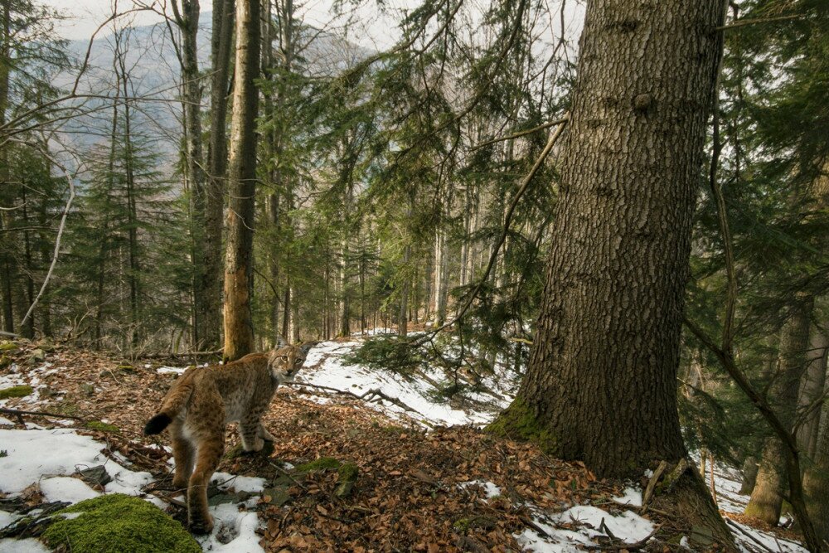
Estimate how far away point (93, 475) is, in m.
2.701
